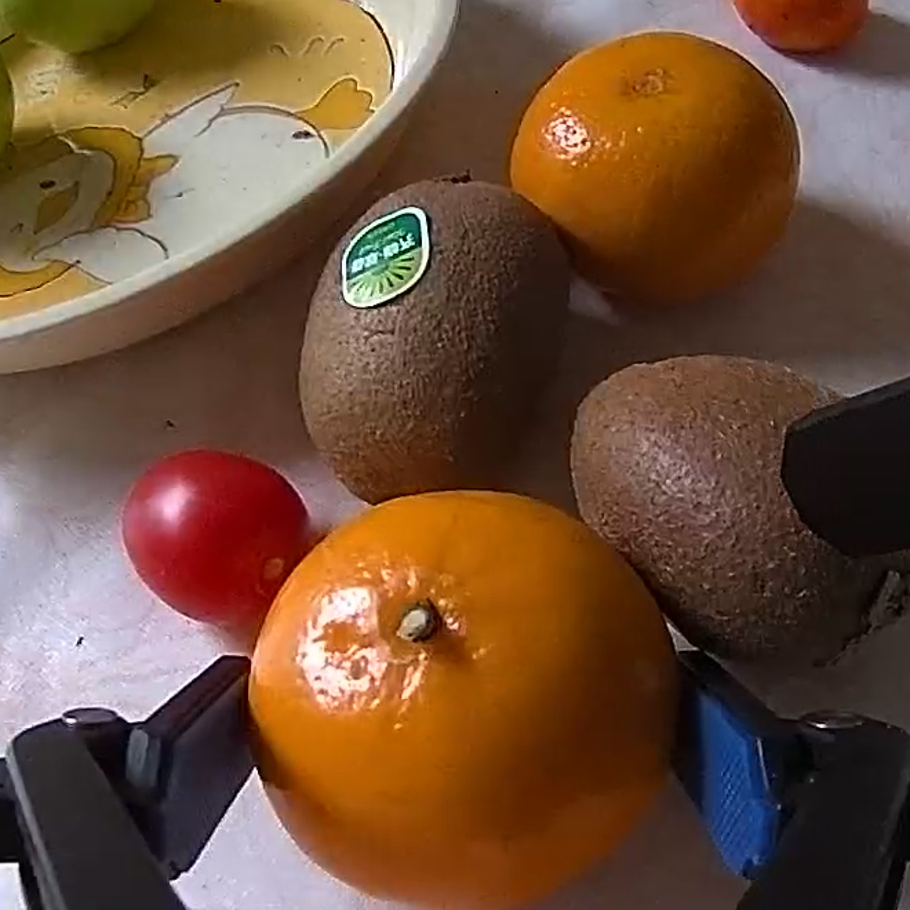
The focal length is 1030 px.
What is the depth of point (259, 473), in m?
0.18
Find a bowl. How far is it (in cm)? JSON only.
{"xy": [168, 168], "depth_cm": 25.1}
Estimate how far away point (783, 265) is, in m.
0.22
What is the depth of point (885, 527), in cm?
11.0
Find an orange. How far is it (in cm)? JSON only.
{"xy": [459, 672], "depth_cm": 11.8}
